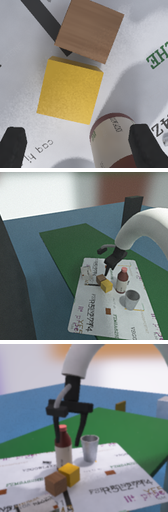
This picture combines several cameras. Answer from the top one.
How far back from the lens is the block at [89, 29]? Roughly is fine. Roughly 185 mm.
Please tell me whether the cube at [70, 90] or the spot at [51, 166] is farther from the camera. The spot at [51, 166].
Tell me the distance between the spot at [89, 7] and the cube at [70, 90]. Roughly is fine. Roughly 73 mm.
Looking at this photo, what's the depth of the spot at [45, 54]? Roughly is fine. Roughly 234 mm.
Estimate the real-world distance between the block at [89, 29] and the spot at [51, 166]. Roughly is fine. Roughly 171 mm.
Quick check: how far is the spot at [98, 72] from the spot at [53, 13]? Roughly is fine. Roughly 87 mm.
